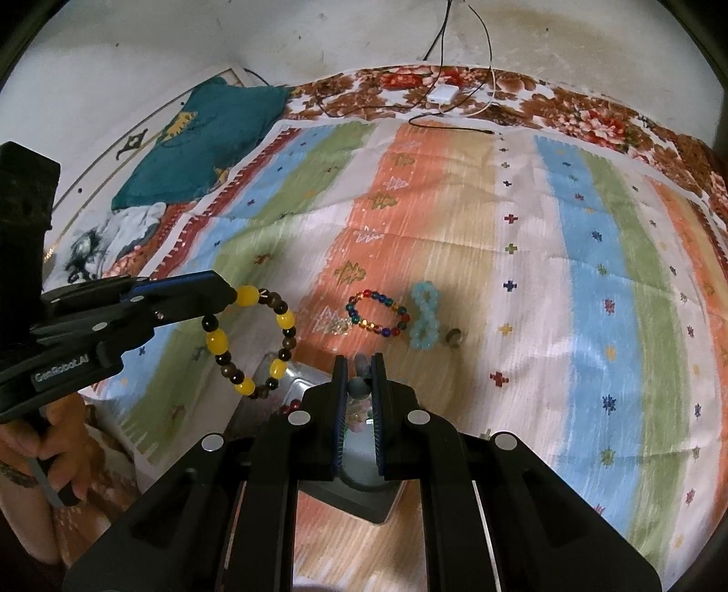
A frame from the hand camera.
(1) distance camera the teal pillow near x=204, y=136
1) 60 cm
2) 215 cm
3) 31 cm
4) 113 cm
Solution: 1) 60 cm
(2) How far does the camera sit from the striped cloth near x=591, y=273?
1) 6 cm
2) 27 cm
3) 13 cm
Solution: 2) 27 cm
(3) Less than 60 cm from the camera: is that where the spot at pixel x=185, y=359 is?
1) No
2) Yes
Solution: 2) Yes
